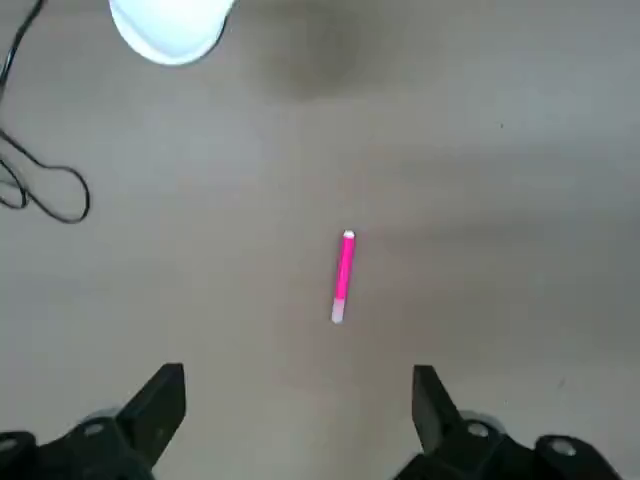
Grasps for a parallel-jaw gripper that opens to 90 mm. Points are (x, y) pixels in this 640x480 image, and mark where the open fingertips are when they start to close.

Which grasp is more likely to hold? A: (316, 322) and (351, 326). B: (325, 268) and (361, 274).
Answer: B

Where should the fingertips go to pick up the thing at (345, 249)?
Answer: [[329, 274], [355, 278]]

